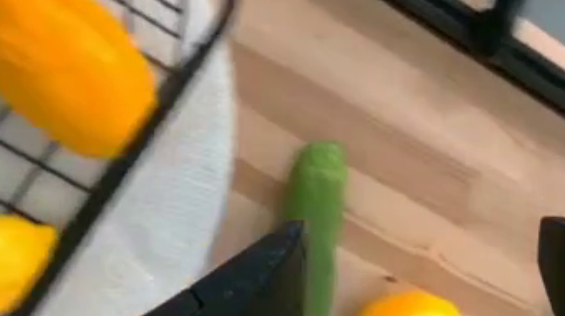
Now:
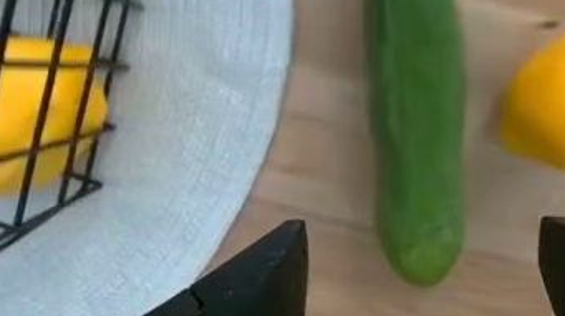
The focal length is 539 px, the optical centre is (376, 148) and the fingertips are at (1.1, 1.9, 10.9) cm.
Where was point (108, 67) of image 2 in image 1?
[69, 245]
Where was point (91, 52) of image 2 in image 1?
[59, 229]
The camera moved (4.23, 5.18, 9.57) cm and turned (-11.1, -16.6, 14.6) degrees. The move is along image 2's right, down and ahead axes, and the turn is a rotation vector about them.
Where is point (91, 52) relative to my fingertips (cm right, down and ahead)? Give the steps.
Same point in image 1: (59, 229)
Lens distortion: small
Without the rotation = (59, 229) rotated by (11.1, 16.6, -14.6) degrees = (259, 170)
Parallax in x = 259 - 91 = 168 px
Pixels from centre = 259 - 376 = -117 px
Depth = (focal length × move right - pixels from centre × move ahead) / parallax = (539 × 4.23 - (-117) × 9.57) / 168 = (2279.97 - (-1119.69)) / 168 = 3399.66 / 168 = 20.2 cm
Right of the camera ≈ -10.8 cm
Down from the camera ≈ -3.7 cm
From the fingertips = (right, down, depth) - fingertips = (-10.8, -3.7, 20.2) - (1.1, 1.9, 10.9) = (-11.9, -5.6, 9.3) cm
Between the fingers? no
